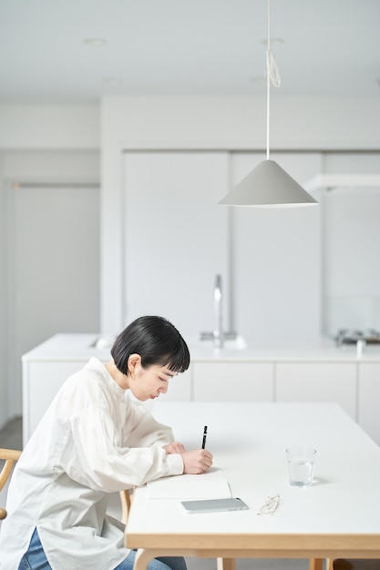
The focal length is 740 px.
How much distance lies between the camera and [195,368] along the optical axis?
3.90 metres

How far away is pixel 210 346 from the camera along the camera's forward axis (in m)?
4.35

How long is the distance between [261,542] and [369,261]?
413 cm

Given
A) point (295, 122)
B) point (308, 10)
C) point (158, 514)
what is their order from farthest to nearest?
point (295, 122), point (308, 10), point (158, 514)

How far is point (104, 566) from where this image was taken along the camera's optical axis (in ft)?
5.89

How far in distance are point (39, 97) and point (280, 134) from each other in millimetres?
1757

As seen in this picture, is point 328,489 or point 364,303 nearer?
point 328,489

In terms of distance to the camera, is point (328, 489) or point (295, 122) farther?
point (295, 122)

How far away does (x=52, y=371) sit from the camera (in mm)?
3904

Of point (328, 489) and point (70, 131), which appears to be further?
point (70, 131)

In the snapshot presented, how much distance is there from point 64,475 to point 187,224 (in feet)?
11.9

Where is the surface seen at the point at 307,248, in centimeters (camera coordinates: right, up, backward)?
(86, 27, -541)

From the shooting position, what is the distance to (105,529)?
200 centimetres

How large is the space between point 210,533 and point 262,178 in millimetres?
1254

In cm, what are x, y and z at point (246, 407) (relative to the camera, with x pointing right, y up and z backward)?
(23, -49, -294)

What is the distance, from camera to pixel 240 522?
165 centimetres

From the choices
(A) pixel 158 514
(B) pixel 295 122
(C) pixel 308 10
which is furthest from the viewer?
(B) pixel 295 122

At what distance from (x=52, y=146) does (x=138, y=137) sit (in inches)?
29.3

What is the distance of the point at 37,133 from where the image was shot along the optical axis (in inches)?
220

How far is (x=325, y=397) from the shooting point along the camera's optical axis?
391 cm

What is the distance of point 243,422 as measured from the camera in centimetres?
267

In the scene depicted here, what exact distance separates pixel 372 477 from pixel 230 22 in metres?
2.38

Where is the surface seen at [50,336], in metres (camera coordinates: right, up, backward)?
(-1.18, -0.44, -6.24)
